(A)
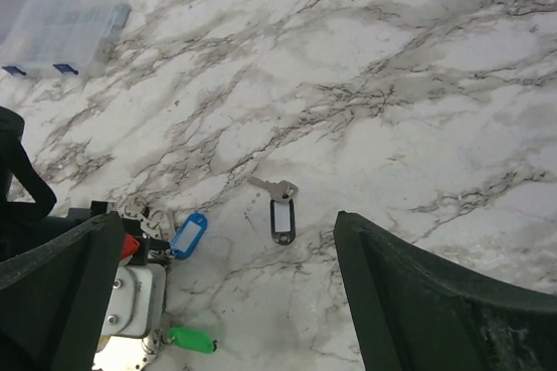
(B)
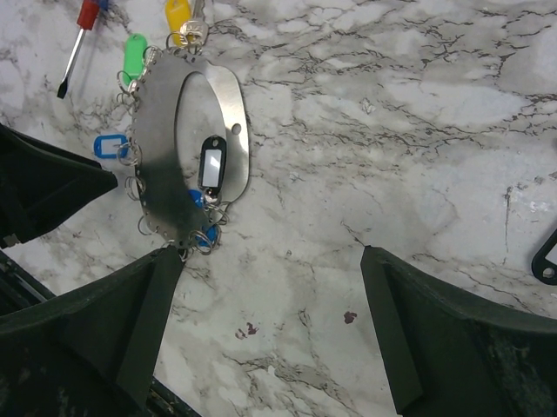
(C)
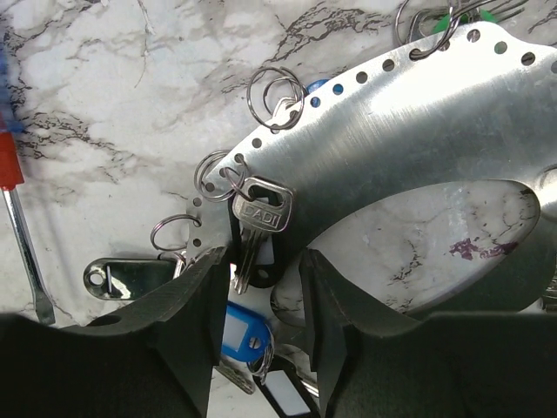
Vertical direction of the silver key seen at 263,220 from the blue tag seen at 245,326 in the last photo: up
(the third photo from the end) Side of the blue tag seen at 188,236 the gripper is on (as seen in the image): right
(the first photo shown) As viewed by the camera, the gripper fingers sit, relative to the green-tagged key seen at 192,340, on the right.
